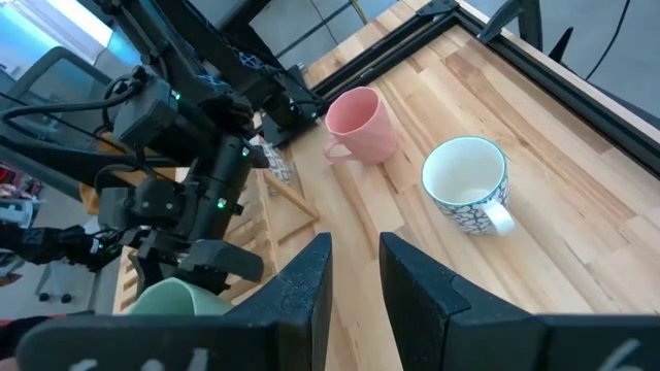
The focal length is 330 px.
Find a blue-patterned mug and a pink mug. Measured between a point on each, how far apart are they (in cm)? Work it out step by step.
Blue-patterned mug: at (464, 170), depth: about 38.6 cm
Pink mug: at (369, 127), depth: about 46.6 cm
Gap in the image plane: about 11.9 cm
Depth gap = 46.6 - 38.6 = 8.0 cm
Straight-line distance = sqrt(gap in the image plane^2 + depth gap^2) = sqrt(11.9^2 + 8.0^2) = 14.3 cm
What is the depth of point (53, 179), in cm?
117.2
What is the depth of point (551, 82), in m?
0.442
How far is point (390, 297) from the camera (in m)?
0.095
